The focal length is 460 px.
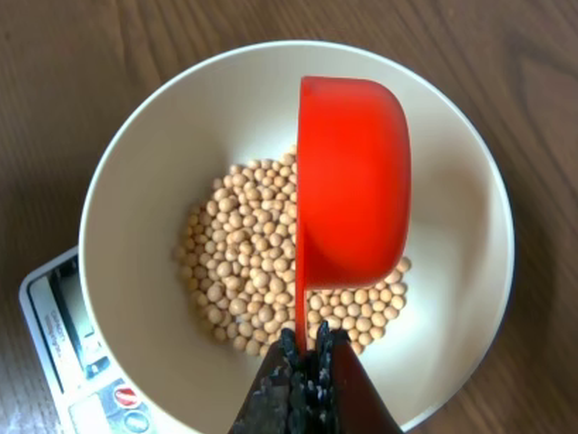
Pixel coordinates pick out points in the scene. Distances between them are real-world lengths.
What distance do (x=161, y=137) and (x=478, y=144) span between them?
136 millimetres

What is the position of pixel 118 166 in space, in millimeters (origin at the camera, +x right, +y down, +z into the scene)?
(-72, -21, 193)

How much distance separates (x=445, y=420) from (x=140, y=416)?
0.526ft

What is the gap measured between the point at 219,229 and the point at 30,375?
139 millimetres

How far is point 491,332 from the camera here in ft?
0.521

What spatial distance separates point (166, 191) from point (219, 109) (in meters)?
0.047

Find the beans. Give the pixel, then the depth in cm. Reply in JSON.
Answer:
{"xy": [253, 265], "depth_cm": 23.0}

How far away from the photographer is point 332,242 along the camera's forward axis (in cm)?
10.7

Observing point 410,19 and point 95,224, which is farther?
point 410,19

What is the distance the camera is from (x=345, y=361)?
0.255ft

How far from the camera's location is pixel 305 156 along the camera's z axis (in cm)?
10.7

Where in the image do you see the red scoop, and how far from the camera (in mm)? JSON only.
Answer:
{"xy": [351, 187], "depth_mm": 106}

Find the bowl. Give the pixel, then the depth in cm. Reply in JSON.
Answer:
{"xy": [130, 187], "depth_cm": 20.2}

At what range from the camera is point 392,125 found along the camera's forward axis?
113 mm

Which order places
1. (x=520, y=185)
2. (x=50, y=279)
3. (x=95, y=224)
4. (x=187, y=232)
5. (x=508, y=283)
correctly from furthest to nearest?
1. (x=520, y=185)
2. (x=50, y=279)
3. (x=187, y=232)
4. (x=95, y=224)
5. (x=508, y=283)

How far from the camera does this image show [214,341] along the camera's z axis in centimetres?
21.9

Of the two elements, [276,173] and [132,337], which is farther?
[276,173]

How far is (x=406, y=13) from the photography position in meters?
0.331

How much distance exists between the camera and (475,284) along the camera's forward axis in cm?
18.0

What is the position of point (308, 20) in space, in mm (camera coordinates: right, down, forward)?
(14, -143, 332)
